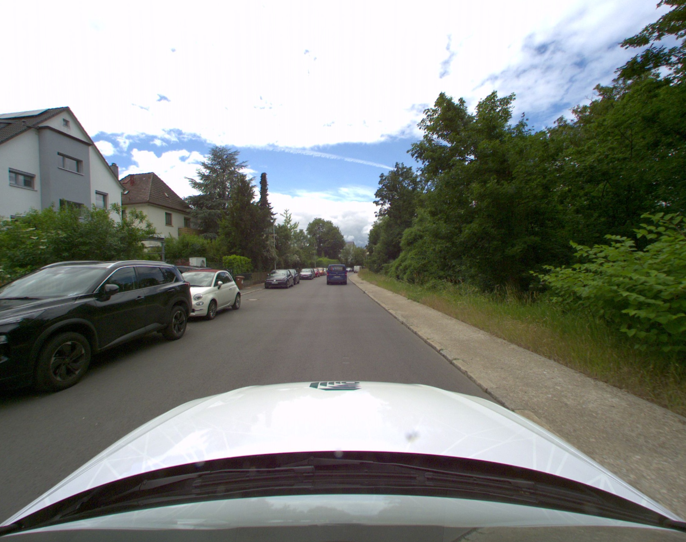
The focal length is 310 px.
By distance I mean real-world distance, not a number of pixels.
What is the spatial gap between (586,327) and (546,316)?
3.85 ft

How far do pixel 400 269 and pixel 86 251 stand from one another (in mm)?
21871

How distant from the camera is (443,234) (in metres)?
13.8

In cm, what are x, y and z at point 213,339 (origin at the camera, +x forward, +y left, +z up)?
(666, 288, -149)

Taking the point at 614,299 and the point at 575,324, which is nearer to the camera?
the point at 614,299

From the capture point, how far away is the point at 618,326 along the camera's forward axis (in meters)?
4.79

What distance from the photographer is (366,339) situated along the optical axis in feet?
21.5

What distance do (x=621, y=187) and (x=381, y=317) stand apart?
36.7ft

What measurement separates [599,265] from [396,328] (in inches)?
167

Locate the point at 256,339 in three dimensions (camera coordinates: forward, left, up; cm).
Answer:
(663, 191, -148)

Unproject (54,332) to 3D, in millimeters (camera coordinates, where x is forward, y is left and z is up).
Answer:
(3679, 3616, -761)

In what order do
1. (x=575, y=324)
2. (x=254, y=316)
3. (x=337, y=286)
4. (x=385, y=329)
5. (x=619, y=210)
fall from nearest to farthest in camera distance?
1. (x=575, y=324)
2. (x=385, y=329)
3. (x=254, y=316)
4. (x=619, y=210)
5. (x=337, y=286)

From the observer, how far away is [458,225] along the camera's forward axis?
571 inches

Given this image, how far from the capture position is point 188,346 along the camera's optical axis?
19.7ft

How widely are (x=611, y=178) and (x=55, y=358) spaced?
20389 millimetres

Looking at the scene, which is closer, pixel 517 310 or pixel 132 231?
pixel 517 310

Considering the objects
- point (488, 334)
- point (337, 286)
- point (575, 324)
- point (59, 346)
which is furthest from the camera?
point (337, 286)

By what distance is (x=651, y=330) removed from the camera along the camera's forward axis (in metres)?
4.11

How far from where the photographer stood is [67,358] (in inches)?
153

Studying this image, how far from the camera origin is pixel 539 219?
52.0ft

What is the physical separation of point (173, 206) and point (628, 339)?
40228 millimetres

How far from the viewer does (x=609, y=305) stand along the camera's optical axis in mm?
4306
